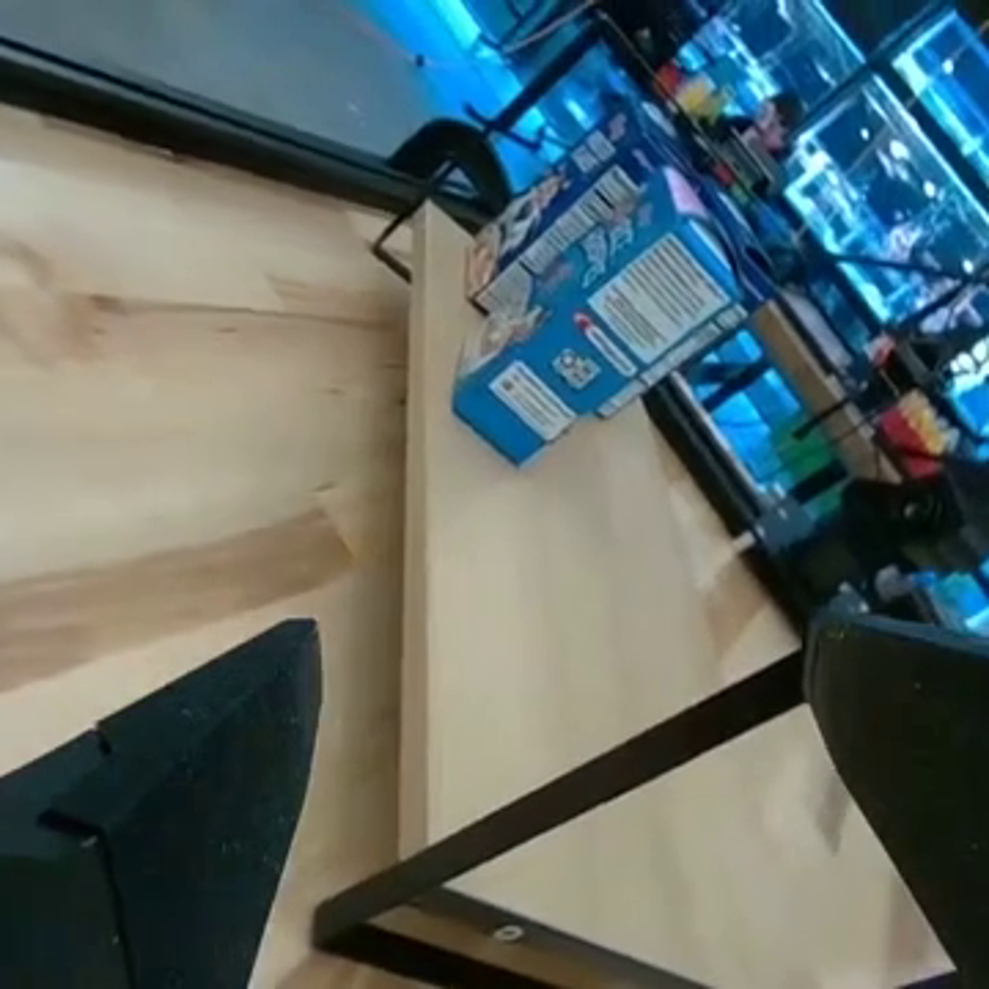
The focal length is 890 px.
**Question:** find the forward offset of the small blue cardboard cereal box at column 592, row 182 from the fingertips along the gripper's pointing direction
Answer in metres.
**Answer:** 0.367

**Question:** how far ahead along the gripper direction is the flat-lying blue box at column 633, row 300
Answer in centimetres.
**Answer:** 26.4

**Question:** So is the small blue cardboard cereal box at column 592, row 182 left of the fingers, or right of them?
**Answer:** right

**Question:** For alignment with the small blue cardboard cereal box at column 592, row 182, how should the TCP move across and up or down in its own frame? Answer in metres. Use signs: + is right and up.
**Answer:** 0.043, 0.055

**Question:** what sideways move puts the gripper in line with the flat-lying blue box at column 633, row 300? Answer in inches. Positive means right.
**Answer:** 1.9

